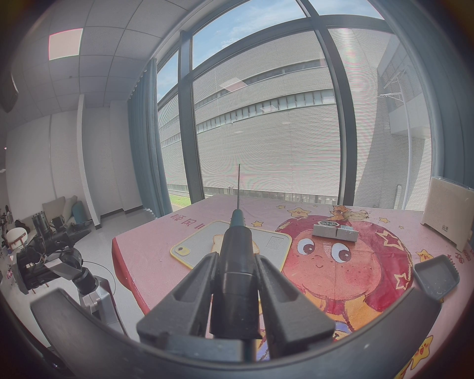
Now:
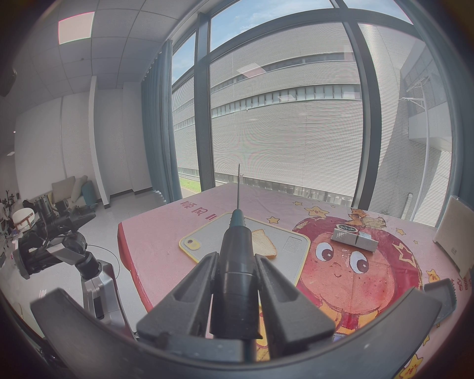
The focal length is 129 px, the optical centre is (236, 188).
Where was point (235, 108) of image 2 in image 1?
[220, 122]
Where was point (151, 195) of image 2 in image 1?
[142, 213]
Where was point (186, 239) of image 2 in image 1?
[177, 247]
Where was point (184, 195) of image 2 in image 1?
[174, 210]
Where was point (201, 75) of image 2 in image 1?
[185, 92]
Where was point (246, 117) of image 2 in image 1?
[229, 130]
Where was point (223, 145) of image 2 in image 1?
[210, 159]
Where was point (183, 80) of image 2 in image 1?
[168, 97]
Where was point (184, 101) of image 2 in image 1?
[170, 117]
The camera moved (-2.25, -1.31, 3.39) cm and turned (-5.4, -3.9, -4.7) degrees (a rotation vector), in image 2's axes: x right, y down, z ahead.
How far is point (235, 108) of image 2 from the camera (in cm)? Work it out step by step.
Same point in image 1: (220, 122)
Lens distortion: too large to triangulate
Depth by eye: about 108.2 cm
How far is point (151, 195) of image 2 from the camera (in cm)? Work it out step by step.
Same point in image 1: (142, 213)
Lens distortion: too large to triangulate
Depth by eye: about 263.8 cm
